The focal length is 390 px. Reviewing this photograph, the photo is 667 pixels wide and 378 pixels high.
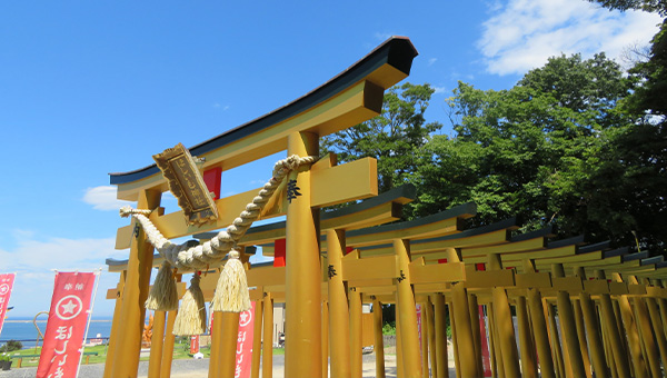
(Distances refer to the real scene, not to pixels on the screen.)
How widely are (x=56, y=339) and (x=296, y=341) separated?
979cm

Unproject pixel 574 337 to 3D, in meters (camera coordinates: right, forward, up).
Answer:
(4.69, 7.64, -2.89)

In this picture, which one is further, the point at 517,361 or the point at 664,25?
the point at 664,25

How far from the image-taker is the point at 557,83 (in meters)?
21.9

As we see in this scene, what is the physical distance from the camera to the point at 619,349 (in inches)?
346

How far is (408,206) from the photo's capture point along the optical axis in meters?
18.8

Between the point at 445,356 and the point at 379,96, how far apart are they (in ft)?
22.4

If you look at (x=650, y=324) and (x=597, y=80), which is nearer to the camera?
(x=650, y=324)

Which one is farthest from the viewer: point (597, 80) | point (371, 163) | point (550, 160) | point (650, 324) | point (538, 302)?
point (597, 80)

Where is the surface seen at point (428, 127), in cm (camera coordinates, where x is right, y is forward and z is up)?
(523, 2158, 339)

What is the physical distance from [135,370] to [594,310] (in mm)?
8695

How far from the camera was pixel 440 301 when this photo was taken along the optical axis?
27.3 feet

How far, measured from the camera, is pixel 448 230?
555 cm

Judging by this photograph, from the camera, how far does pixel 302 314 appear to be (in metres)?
3.44

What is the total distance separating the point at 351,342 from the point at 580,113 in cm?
1787

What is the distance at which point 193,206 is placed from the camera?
476cm

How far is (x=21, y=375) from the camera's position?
581 inches

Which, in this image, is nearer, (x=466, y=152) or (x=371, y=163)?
(x=371, y=163)

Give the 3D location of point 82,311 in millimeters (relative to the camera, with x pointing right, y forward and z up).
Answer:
(-6816, 10664, -3340)

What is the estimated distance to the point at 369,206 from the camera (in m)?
4.66

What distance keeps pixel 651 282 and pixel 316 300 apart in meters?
12.1

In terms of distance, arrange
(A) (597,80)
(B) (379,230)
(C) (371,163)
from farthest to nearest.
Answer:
(A) (597,80) > (B) (379,230) > (C) (371,163)

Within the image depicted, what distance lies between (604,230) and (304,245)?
56.8ft
